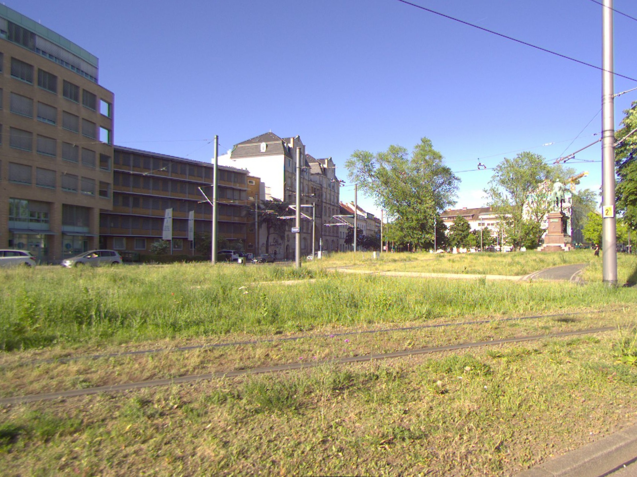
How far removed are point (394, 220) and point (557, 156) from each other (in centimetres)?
5237

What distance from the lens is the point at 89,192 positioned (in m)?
52.0

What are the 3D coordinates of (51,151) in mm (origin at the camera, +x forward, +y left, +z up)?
(46818, 30498, 9610)

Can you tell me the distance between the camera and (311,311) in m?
8.17

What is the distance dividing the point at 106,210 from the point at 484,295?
59218mm

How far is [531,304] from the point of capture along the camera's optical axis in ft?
31.3

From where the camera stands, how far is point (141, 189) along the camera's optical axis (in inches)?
2488

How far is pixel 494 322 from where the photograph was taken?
24.8 feet

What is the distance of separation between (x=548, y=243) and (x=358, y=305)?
55400mm

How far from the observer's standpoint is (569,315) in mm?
8145

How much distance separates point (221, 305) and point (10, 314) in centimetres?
364

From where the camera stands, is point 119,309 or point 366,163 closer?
point 119,309

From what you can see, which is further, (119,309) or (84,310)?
(119,309)

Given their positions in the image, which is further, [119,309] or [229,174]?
[229,174]

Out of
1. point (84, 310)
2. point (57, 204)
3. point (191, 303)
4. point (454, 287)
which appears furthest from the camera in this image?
point (57, 204)

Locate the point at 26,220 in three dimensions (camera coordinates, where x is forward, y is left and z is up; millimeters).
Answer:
(44625, 31725, 1907)

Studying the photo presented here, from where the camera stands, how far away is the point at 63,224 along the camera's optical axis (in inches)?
1921

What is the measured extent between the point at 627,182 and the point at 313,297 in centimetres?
3956

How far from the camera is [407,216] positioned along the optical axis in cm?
6911

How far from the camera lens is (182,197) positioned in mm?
67534

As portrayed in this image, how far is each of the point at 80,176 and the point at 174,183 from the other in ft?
57.6

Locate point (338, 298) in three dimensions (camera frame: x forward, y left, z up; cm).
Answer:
(900, -46, -133)

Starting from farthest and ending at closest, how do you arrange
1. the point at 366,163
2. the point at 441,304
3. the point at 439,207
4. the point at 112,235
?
1. the point at 439,207
2. the point at 366,163
3. the point at 112,235
4. the point at 441,304
